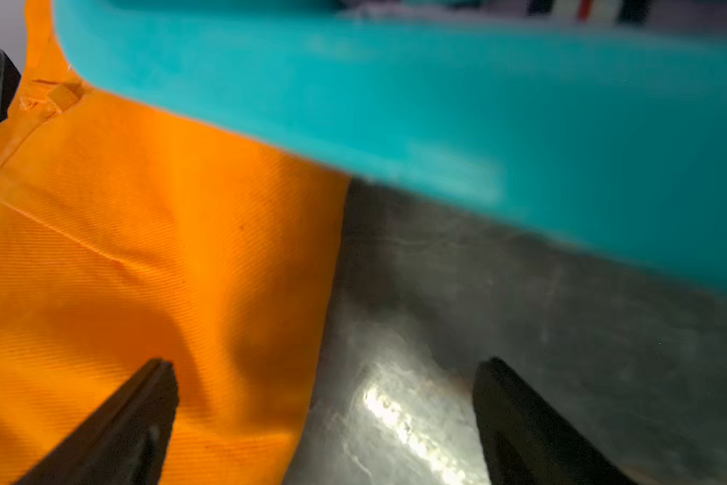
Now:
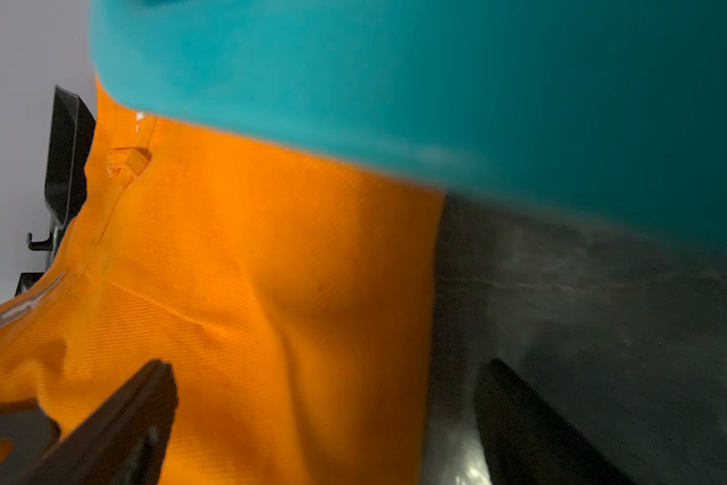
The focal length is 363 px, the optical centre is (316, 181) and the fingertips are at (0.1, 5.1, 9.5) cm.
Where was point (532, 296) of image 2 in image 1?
[427, 249]
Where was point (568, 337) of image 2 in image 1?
[450, 279]
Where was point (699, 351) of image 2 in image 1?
[533, 287]
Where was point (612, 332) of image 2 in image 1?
[481, 276]
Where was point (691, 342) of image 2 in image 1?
[529, 281]
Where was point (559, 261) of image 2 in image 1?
[448, 223]
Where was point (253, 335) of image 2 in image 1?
[180, 275]
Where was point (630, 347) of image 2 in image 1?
[492, 286]
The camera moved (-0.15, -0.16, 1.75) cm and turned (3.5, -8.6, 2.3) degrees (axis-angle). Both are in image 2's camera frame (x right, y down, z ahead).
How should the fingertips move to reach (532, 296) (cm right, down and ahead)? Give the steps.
Same point in image 1: (427, 249)
Lens distortion: small
With the camera's turn undone = (427, 249) rotated by (-3.5, 8.6, -2.3) degrees = (495, 271)
Disparity in x = 495 - 532 = -37 px
Pixels from centre = 495 - 316 = 179 px
Depth = (focal length × move right - pixels from centre × move ahead) / disparity = (363 × (-0.15) - 179 × 1.75) / (-37) = (-54.45 - 313.25) / (-37) = -367.7 / (-37) = 9.9 cm
Right of the camera ≈ 5.9 cm
Down from the camera ≈ 2.9 cm
Offset = (right, down, depth) - fingertips = (5.9, 2.9, 9.9) - (0.1, 5.1, 9.5) = (5.8, -2.2, 0.4) cm
Between the fingers? no
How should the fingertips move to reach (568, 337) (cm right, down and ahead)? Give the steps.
Same point in image 1: (450, 279)
Lens distortion: small
With the camera's turn undone = (450, 279) rotated by (-3.5, 8.6, -2.3) degrees = (524, 304)
Disparity in x = 524 - 568 = -44 px
Pixels from centre = 524 - 316 = 208 px
Depth = (focal length × move right - pixels from centre × move ahead) / disparity = (363 × (-0.15) - 208 × 1.75) / (-44) = (-54.45 - 364) / (-44) = -418.45 / (-44) = 9.5 cm
Right of the camera ≈ 6.6 cm
Down from the camera ≈ 3.8 cm
Offset = (right, down, depth) - fingertips = (6.6, 3.8, 9.5) - (0.1, 5.1, 9.5) = (6.5, -1.3, 0.0) cm
Between the fingers? no
